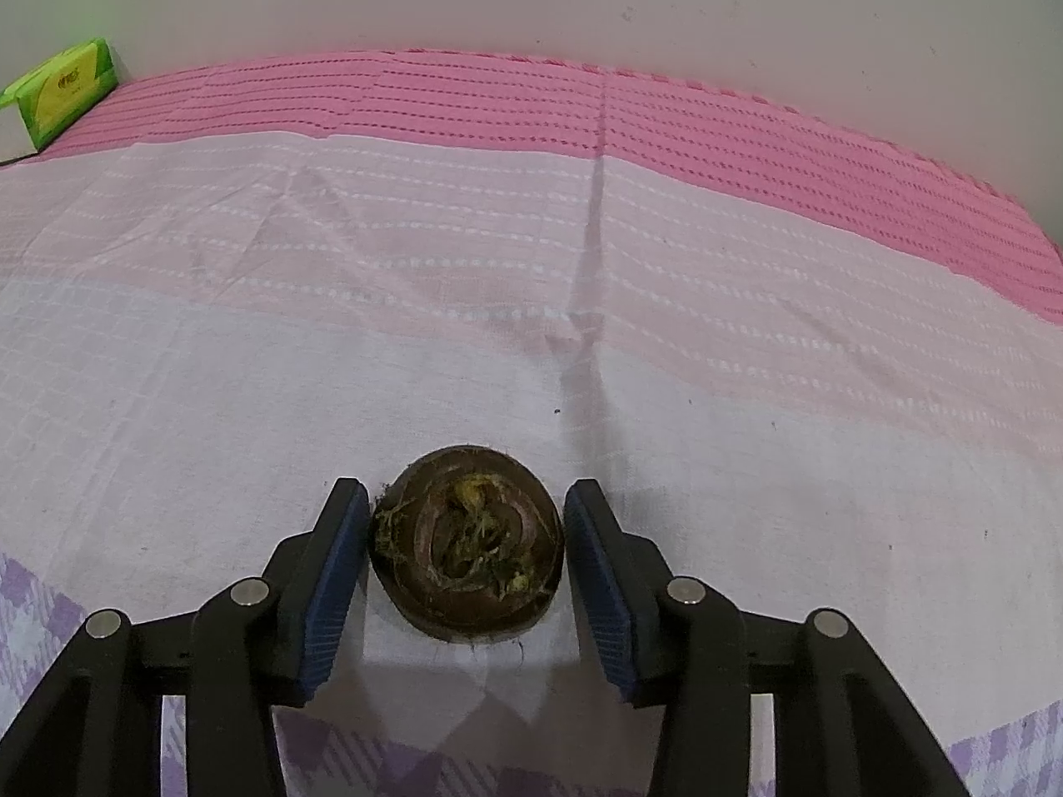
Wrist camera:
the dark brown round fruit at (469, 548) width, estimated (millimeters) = 41
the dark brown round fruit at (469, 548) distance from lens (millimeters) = 97
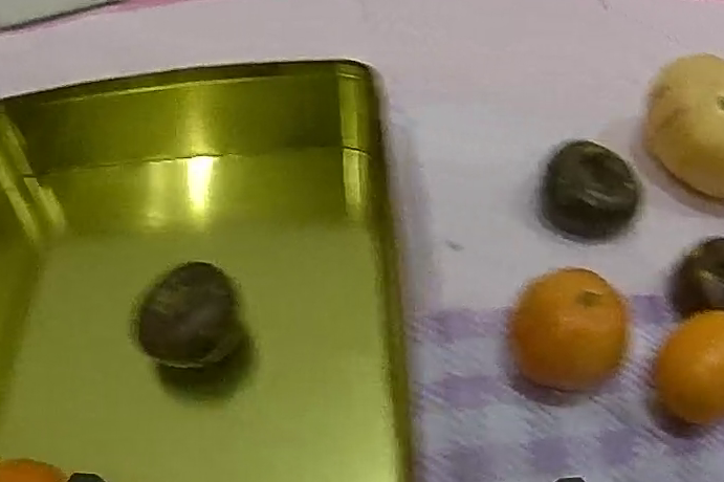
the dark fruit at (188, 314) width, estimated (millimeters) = 38
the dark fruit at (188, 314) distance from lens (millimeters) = 205
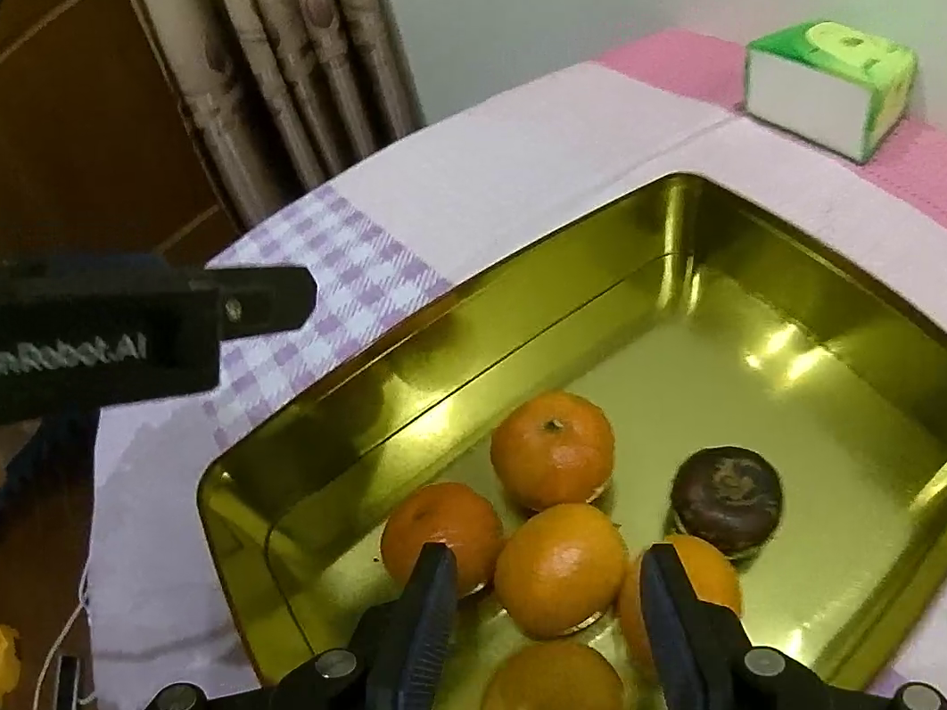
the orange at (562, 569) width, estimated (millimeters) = 40
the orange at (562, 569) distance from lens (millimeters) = 149
